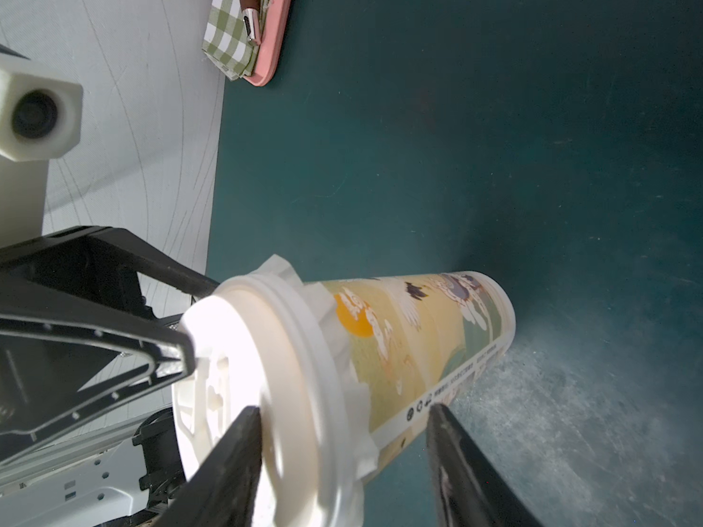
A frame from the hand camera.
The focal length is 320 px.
* **the pink tray at <276, 40> depth (inches):** 15
* **Vertical fingertip aim correction toward the pink tray at <276, 40> (wrist cam):** up
* **the pink tray at <276, 40> lateral displacement from the jaws (inches):** 3 left
